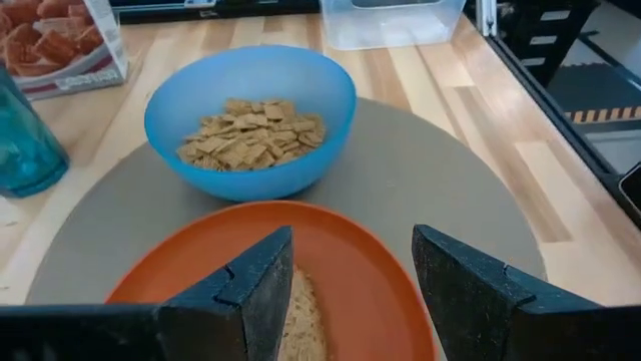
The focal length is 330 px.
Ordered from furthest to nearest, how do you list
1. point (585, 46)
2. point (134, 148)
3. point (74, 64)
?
point (585, 46) → point (74, 64) → point (134, 148)

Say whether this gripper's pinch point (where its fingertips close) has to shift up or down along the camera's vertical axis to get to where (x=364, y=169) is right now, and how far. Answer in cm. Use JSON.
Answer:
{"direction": "up", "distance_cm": 3.2}

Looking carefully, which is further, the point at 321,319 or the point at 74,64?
the point at 74,64

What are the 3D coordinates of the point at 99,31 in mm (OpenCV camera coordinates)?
(-255, -173, 364)

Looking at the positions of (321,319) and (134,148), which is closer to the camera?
(321,319)

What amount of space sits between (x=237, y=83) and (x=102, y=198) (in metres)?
0.167

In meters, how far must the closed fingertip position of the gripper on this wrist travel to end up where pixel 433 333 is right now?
0.108

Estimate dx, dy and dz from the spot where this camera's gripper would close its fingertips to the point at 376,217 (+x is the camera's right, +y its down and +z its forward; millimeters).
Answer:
(33, 8, 158)

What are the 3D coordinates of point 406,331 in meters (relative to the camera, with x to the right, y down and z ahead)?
(0.049, 0.088, 0.191)

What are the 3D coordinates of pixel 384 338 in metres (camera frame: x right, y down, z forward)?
(0.036, 0.093, 0.195)

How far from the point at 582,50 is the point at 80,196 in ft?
8.672

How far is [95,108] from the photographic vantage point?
378 millimetres

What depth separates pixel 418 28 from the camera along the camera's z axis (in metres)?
0.435

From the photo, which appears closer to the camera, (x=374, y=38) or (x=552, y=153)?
(x=552, y=153)

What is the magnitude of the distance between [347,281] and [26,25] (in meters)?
0.422

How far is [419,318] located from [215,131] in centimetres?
22.8

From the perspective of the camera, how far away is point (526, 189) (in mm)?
283

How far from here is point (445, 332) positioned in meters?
0.083

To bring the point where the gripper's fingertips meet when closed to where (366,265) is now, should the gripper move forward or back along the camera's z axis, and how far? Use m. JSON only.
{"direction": "forward", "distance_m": 0.112}

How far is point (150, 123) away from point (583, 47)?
8.659 feet

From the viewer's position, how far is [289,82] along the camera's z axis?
1.103ft

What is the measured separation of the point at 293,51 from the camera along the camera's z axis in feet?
1.048

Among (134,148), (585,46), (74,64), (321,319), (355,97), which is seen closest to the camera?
(321,319)

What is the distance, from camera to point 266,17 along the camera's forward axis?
0.524 metres

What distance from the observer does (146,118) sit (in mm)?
251

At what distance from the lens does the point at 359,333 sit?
0.200 meters

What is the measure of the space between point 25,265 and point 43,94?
245mm
